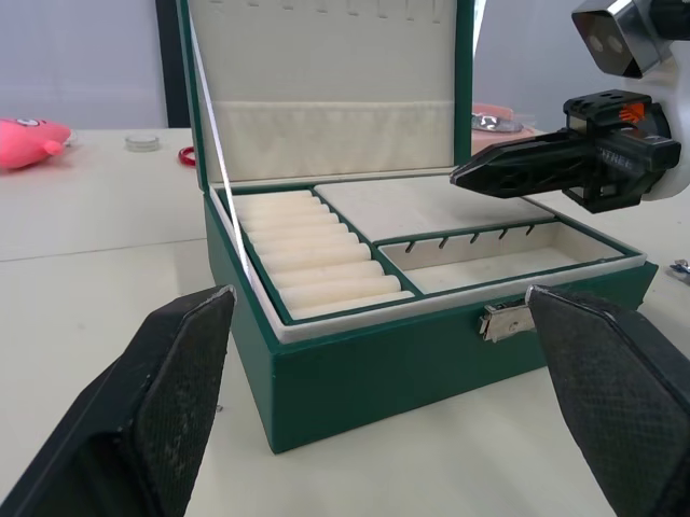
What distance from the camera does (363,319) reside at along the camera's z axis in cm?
17.1

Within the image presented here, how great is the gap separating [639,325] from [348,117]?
0.984 feet

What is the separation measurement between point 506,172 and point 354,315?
127 mm

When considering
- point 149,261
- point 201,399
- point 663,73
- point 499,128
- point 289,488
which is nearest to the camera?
point 201,399

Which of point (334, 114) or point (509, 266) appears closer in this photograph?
point (509, 266)

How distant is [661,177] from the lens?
216mm

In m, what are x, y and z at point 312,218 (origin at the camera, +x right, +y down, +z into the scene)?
(-0.020, -0.024, 0.261)

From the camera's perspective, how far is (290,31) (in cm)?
30.8

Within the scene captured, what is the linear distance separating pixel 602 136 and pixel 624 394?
0.196m

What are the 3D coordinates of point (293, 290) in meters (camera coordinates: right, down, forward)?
(-0.022, 0.015, 0.190)

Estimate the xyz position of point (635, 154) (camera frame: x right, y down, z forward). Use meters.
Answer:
(0.138, -0.049, 0.200)

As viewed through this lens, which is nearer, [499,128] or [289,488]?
[289,488]

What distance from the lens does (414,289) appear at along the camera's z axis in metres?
0.194

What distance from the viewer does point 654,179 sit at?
0.707ft

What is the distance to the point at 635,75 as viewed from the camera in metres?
0.208

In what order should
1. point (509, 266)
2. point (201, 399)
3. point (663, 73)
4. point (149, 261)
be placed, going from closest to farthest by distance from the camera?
point (201, 399) < point (663, 73) < point (509, 266) < point (149, 261)

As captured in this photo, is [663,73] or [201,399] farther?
[663,73]

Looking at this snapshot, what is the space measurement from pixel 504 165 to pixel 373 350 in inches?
5.07

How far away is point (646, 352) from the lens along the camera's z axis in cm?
6.4

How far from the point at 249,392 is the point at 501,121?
27.14 inches

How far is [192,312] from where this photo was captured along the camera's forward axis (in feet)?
0.254

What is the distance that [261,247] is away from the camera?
0.225 metres
